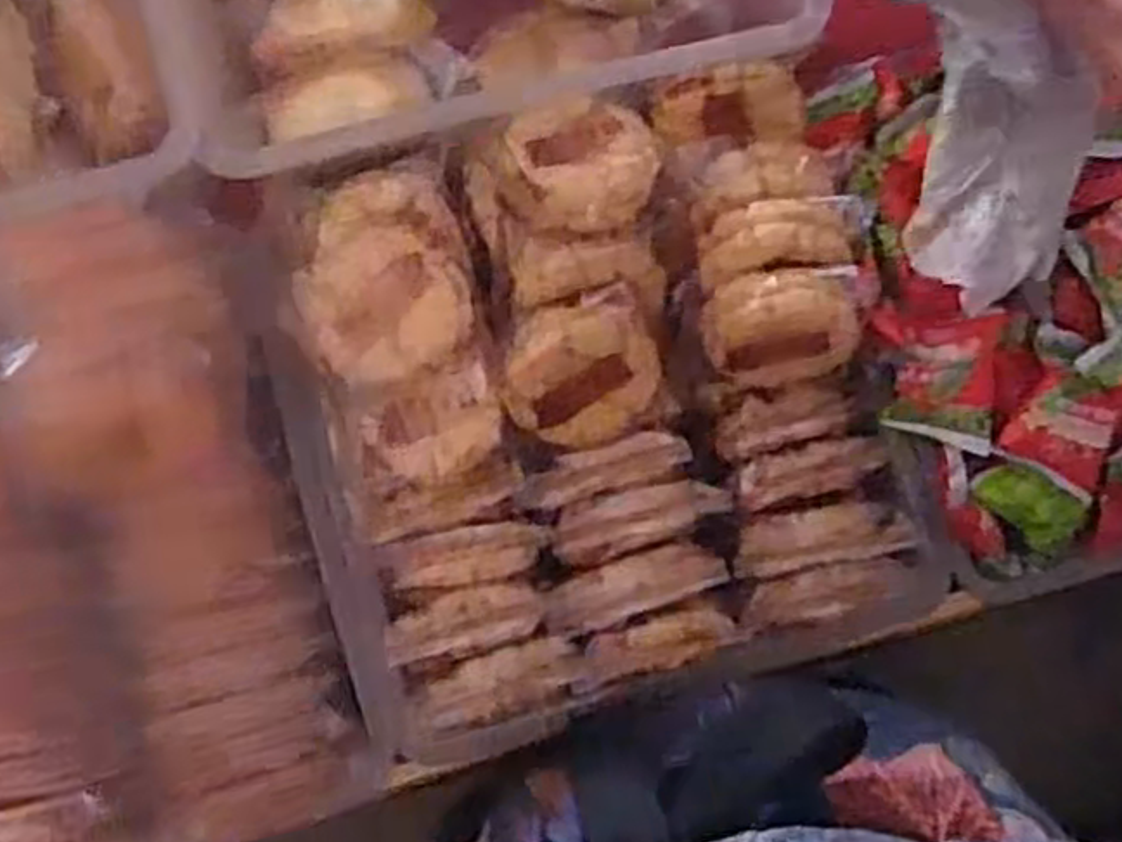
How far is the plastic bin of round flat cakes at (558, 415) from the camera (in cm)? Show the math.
Edges: (288, 443), (864, 269)
Physical span: about 29.4 cm
Apparent span = sqrt((864 - 288)^2 + (443 - 269)^2) = 602 px
Focal length: about 1230 px
Depth = focal length * physical span / apparent span = 1230 * 29.4 / 602 = 60.1 cm
